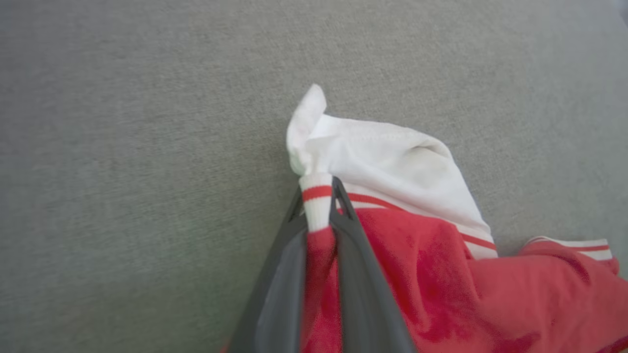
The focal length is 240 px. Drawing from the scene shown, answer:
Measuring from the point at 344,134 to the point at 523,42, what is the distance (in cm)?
24.2

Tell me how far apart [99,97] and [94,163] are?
0.113 feet

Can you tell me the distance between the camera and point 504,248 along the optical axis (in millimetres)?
163

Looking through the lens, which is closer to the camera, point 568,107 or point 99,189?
point 99,189

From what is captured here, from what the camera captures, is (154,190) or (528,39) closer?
(154,190)

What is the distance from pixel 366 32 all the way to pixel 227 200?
0.495 ft

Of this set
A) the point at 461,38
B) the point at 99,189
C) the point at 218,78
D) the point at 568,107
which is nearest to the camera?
the point at 99,189

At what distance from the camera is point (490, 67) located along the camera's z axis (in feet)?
0.663

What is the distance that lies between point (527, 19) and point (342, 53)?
0.244m

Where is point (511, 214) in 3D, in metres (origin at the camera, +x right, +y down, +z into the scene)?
(0.146, 0.035, 0.171)

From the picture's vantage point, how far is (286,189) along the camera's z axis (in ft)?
0.421

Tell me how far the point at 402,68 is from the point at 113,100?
0.583 ft

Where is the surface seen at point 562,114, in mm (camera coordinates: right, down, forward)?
(241, -50, 219)

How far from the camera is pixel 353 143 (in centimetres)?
13.0

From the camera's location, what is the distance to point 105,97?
0.115m

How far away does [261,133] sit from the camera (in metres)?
0.132

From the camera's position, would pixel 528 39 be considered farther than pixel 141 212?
Yes

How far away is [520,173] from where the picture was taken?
0.598ft

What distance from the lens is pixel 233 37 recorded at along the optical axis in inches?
5.62

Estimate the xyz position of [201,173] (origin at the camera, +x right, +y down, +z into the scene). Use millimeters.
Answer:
(-56, 3, 119)

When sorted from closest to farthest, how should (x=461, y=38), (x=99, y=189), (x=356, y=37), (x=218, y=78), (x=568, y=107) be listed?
(x=99, y=189)
(x=218, y=78)
(x=356, y=37)
(x=461, y=38)
(x=568, y=107)

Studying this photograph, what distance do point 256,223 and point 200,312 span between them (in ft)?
0.152

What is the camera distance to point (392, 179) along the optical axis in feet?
0.426
